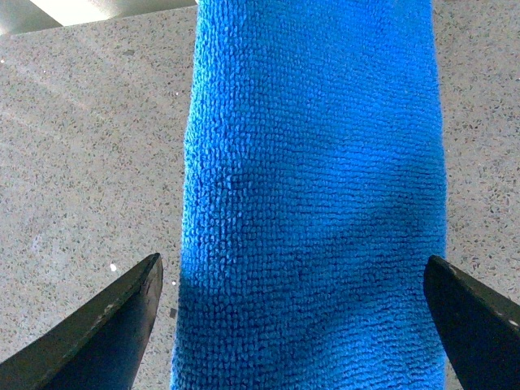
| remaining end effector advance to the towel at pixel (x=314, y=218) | 0.005 metres |
